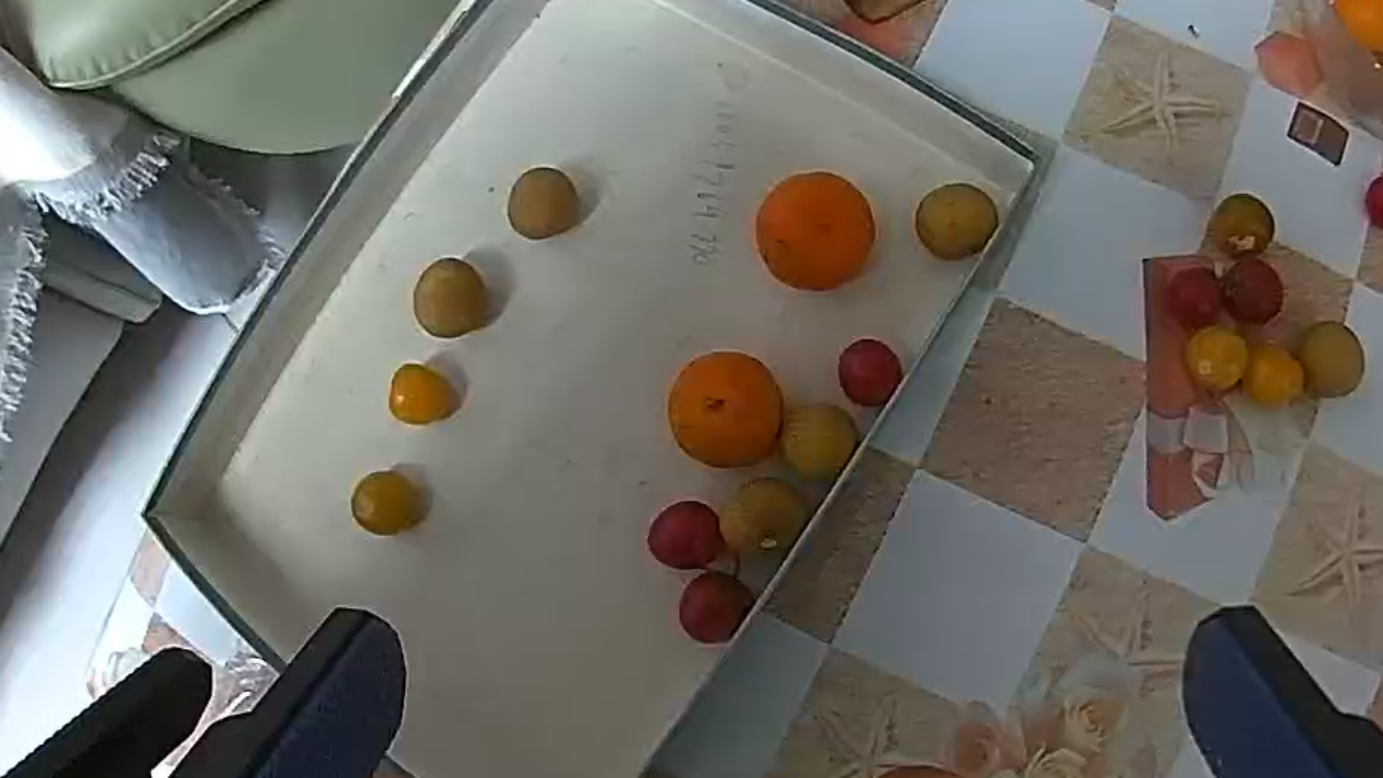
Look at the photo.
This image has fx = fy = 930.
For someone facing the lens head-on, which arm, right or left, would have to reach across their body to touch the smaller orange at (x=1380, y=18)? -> right
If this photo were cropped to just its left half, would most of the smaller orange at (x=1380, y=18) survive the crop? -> no
